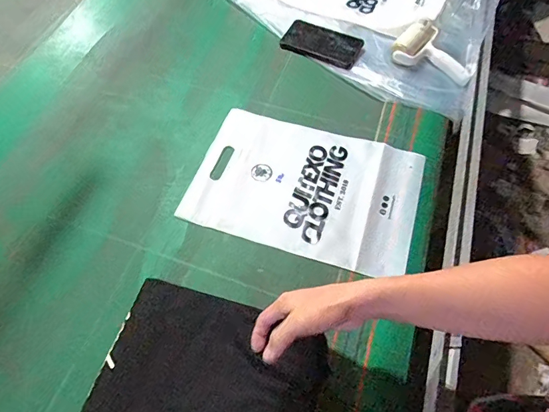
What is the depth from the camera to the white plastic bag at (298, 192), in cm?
68.7
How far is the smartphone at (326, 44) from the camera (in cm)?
85.1
